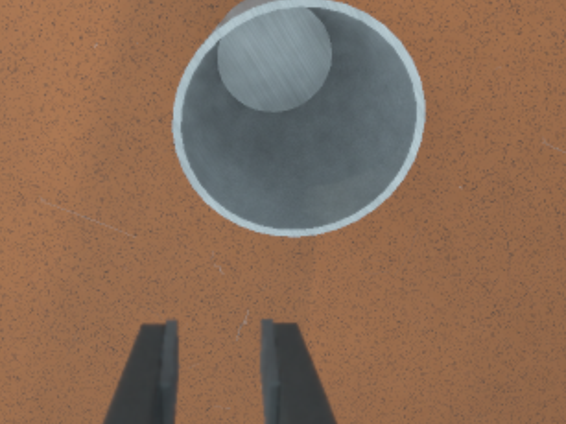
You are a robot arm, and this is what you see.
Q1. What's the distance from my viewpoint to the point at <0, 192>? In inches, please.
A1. It's roughly 13.9 inches from the lens.

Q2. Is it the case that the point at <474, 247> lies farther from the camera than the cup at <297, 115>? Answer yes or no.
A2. Yes

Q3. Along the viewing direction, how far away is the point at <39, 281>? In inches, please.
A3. 15.0 inches.

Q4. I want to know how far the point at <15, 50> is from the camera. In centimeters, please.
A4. 31.9 centimeters, roughly.

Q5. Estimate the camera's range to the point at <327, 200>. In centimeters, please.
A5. The camera is 27.2 centimeters from the point at <327, 200>.

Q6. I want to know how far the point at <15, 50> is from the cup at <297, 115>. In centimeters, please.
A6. Roughly 14.7 centimeters in a straight line.

